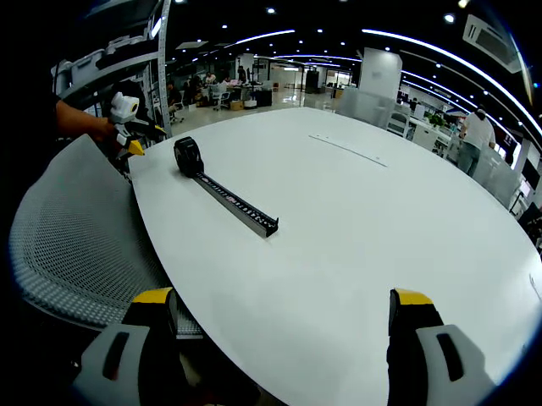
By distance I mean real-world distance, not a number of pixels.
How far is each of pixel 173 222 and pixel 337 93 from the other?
6794 mm

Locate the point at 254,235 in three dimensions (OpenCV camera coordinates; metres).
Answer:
(-0.036, 0.040, 0.266)

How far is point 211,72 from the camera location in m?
4.50

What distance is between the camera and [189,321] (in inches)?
6.21

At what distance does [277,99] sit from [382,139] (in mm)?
5267

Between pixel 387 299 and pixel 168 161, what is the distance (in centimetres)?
60.8

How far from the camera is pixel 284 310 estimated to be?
18.2 centimetres

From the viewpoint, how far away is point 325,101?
501.0 centimetres

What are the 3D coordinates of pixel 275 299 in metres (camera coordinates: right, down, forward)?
(-0.004, 0.106, 0.192)

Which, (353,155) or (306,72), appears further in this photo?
(306,72)

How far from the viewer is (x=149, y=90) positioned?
3.420 ft

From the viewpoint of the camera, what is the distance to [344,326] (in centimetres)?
16.5

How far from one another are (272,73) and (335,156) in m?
6.42

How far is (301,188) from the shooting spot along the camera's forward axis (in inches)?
14.32

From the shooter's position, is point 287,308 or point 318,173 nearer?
point 287,308

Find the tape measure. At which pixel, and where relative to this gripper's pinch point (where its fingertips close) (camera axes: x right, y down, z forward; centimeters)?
(187, 156), offset (-20.7, -18.0, 22.6)

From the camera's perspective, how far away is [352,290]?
200 millimetres

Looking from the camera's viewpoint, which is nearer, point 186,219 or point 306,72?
point 186,219
